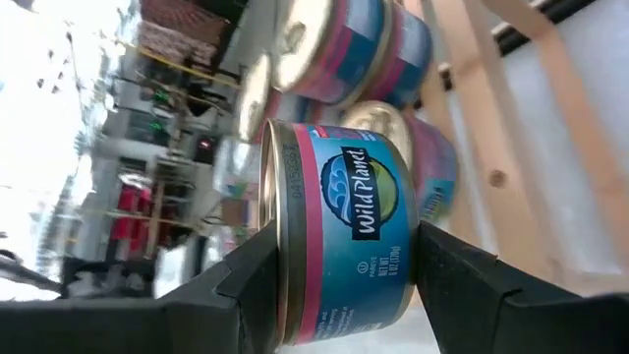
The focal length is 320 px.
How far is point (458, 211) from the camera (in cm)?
18.5
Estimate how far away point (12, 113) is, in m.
3.90
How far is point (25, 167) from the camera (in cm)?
400.9
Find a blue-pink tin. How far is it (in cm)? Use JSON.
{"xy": [338, 231], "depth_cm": 8.9}
